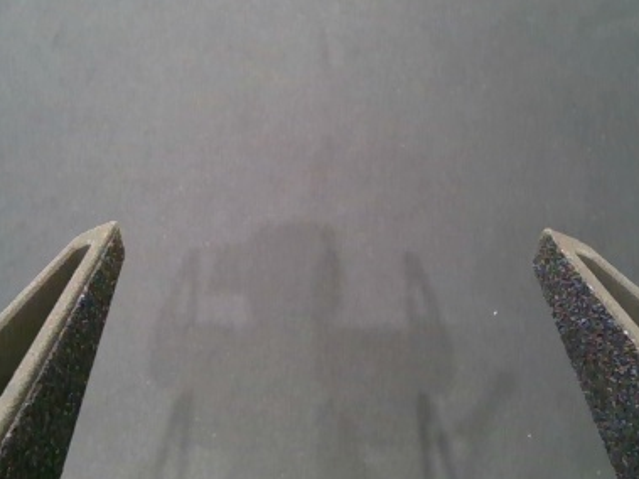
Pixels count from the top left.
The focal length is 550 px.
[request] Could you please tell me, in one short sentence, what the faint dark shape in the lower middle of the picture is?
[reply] It is a shadow, apparently cast by the gripper.
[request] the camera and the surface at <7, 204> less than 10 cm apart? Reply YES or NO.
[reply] NO
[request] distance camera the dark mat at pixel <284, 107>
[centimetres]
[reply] around 30.5 cm
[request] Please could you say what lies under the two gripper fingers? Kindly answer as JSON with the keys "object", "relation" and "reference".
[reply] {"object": "plain grey surface", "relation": "under", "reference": "two gripper fingers"}
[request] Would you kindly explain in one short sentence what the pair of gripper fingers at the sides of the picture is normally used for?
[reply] They are normally used for grasping and holding objects.
